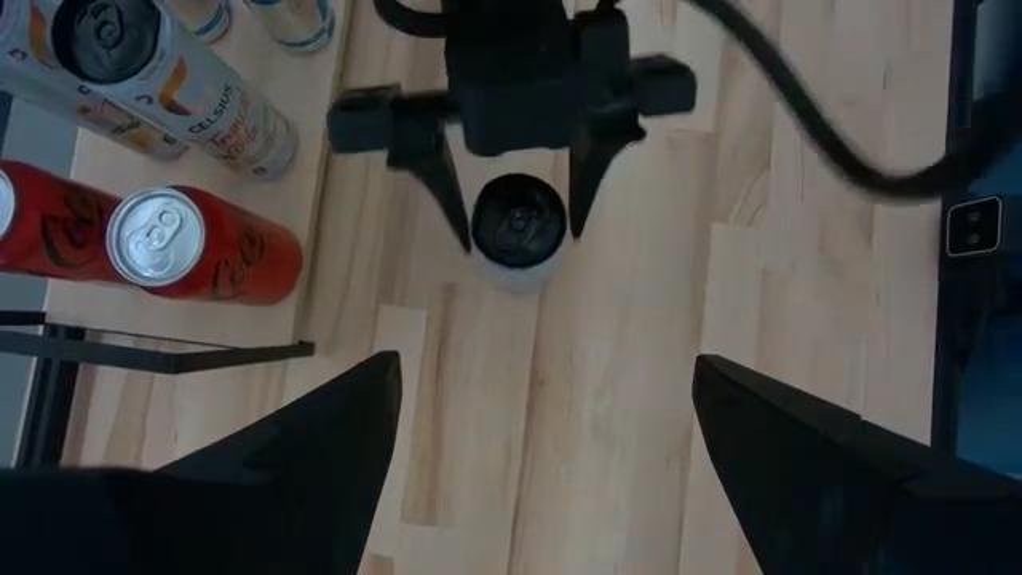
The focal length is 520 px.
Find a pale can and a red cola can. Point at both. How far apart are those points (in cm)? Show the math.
Pale can: at (37, 80), depth ≈ 28.3 cm
Red cola can: at (55, 213), depth ≈ 29.3 cm
Gap in the image plane ≈ 7.2 cm
Depth gap = 29.3 - 28.3 = 1.0 cm
Straight-line distance = √(gap in the image plane² + depth gap²) = √(7.2² + 1.0²) = 7.3 cm
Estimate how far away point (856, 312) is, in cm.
43.6
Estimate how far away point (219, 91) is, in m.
0.30
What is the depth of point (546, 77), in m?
0.19
